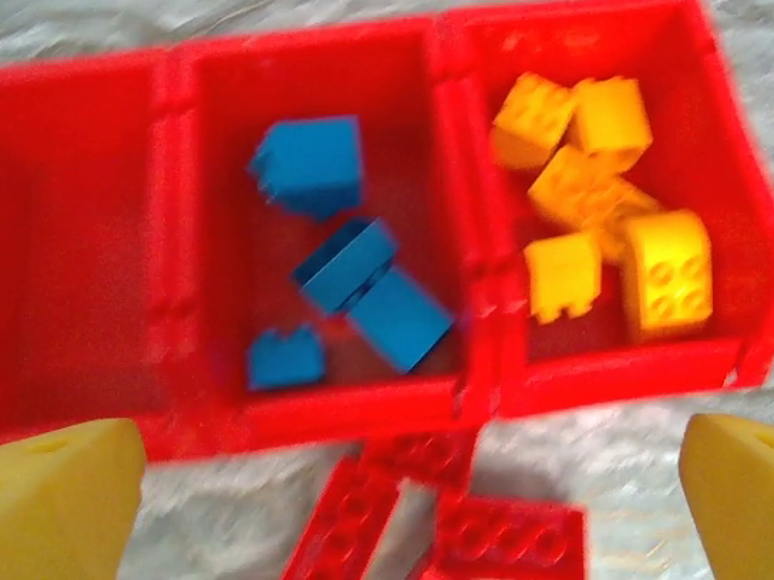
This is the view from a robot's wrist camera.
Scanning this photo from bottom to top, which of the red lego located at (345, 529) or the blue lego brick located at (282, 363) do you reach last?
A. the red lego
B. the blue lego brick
B
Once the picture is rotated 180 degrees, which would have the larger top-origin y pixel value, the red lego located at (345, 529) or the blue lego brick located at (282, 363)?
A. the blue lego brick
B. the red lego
A
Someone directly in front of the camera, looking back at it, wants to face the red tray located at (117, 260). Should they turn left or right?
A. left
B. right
B
